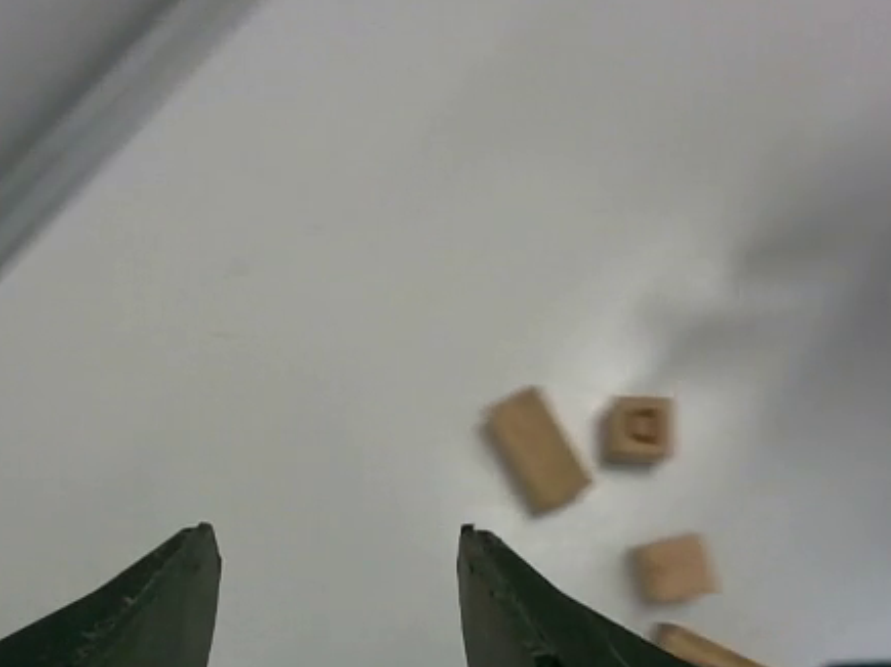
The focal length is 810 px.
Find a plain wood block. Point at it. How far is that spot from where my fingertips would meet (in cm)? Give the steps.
Where the fingertips would meet: pixel (333, 546), depth: about 14.9 cm
Plain wood block: pixel (638, 424), depth: about 40.3 cm
Ahead = object depth - fingertip depth = 40.3 - 14.9 = 25.4 cm
Right of the fingertips: about 14.1 cm
Down from the fingertips: about -3.0 cm
Distance = sqrt(ahead^2 + right^2 + down^2) = sqrt(25.4^2 + 14.1^2 + (-3.0)^2) = 29.2 cm
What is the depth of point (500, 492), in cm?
42.4
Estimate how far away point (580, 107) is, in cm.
45.6
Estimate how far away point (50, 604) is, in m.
0.440
